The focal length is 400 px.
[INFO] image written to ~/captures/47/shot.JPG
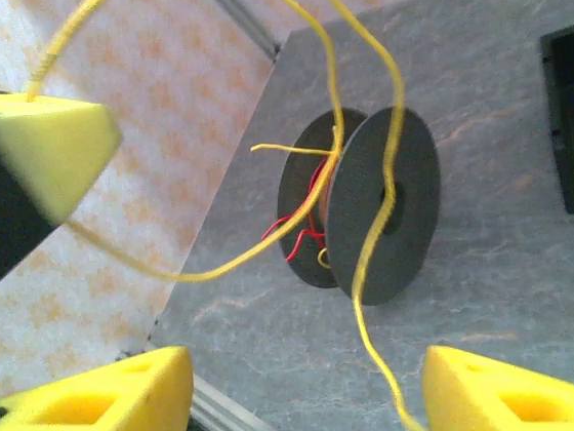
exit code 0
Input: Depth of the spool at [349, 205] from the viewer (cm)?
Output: 34.7 centimetres
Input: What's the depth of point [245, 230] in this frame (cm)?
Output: 69.1 centimetres
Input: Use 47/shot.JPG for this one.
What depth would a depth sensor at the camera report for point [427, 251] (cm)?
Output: 46.1 centimetres
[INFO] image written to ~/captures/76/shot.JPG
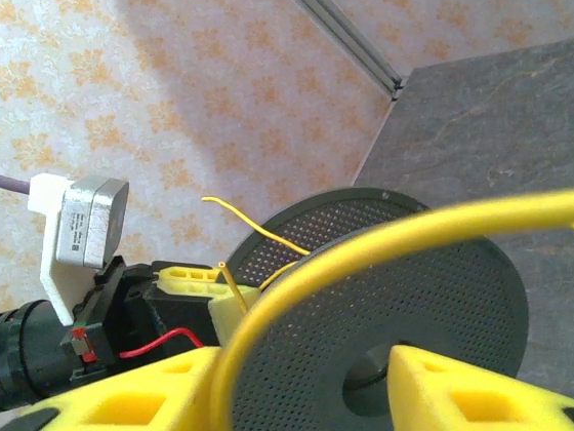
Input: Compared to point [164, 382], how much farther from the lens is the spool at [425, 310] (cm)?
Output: 13.6 centimetres
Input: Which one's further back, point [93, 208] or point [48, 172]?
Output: point [48, 172]
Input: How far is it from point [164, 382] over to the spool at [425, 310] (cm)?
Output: 16.8 centimetres
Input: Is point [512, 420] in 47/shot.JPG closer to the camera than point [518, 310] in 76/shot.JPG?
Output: yes
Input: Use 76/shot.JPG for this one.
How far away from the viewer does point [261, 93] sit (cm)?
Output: 72.5 centimetres
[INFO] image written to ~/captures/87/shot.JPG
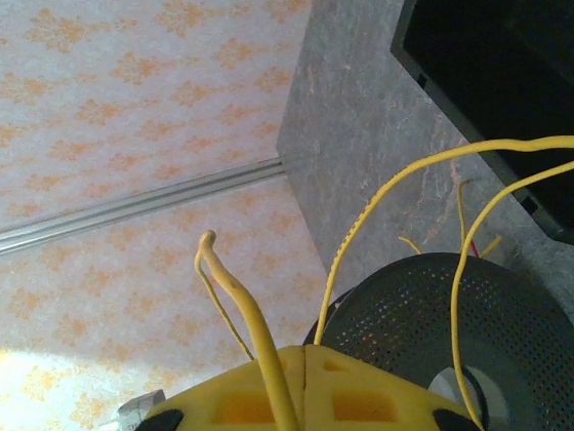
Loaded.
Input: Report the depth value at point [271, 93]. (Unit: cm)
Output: 63.6 centimetres
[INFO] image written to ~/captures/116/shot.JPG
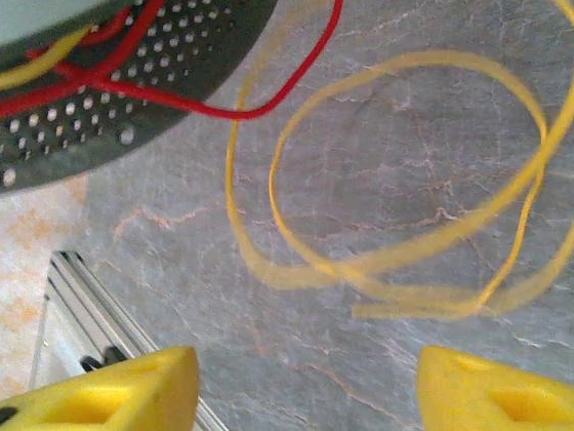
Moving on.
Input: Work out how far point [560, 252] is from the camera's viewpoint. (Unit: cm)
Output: 17.9 centimetres
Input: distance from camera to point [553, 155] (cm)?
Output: 18.1 centimetres
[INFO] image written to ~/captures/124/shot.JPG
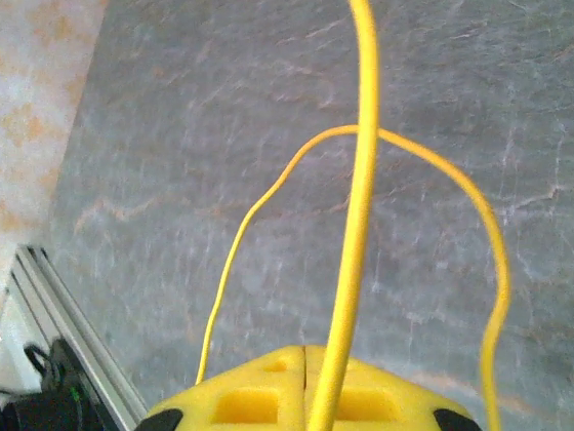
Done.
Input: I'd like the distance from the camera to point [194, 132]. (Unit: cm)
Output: 35.1 centimetres
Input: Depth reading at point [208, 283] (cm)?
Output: 31.6 centimetres
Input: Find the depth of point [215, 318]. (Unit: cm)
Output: 30.7 centimetres
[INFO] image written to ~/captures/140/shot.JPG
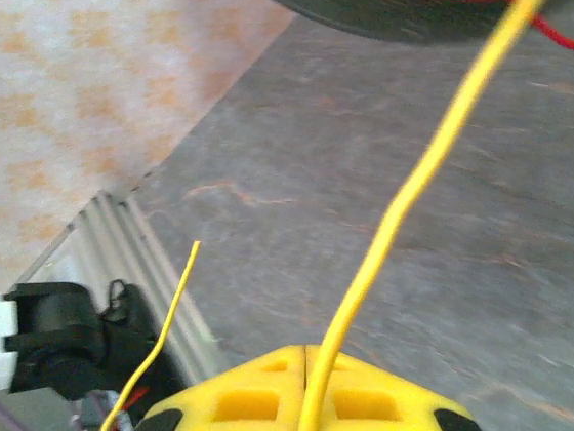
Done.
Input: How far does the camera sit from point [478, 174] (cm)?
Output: 34.0 centimetres
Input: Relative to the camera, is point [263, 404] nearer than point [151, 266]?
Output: yes
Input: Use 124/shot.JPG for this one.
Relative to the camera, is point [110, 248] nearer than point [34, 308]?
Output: yes
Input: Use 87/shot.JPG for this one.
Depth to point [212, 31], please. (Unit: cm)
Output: 47.8 centimetres
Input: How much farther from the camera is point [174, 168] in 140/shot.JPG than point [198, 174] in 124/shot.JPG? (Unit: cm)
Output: 23.3 centimetres
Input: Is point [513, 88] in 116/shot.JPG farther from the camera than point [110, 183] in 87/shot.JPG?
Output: no
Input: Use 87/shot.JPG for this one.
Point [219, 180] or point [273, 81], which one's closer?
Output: point [273, 81]
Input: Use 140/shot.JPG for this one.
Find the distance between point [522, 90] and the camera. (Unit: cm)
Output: 35.1 centimetres
